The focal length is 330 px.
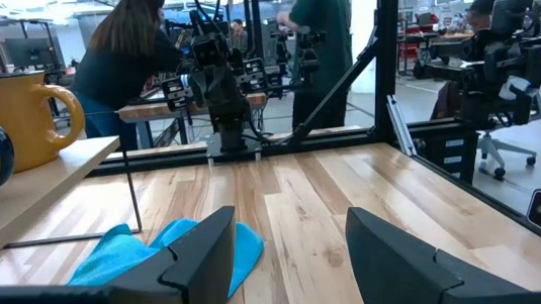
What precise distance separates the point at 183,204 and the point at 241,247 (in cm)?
20.6

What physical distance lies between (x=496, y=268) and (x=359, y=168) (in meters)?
0.325

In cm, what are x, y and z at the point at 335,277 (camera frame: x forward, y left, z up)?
(35.2, -7.1, -13.7)

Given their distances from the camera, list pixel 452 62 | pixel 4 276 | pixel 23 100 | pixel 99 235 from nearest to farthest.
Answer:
pixel 23 100 → pixel 4 276 → pixel 99 235 → pixel 452 62

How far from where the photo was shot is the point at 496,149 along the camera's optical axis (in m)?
2.658

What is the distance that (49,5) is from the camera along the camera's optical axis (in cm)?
441.1

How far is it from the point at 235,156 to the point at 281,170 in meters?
0.128

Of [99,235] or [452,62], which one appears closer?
[99,235]

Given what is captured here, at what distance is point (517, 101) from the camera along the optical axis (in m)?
0.743

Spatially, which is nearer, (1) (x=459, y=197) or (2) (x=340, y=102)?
(1) (x=459, y=197)

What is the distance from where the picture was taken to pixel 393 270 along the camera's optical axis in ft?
0.245

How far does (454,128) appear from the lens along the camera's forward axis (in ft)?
2.596

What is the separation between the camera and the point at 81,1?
4483 mm

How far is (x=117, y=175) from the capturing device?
2.391ft

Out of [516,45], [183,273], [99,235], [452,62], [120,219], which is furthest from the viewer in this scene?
[452,62]

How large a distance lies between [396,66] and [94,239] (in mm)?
690

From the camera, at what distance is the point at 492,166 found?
260.9 centimetres

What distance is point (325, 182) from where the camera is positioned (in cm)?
59.9

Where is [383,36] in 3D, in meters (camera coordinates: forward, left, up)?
(0.721, -0.245, 0.249)

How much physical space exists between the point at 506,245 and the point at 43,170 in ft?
1.707

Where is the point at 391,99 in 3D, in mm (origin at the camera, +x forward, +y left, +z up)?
(751, -275, 119)

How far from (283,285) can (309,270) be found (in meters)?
0.038

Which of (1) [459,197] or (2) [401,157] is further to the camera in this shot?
(2) [401,157]
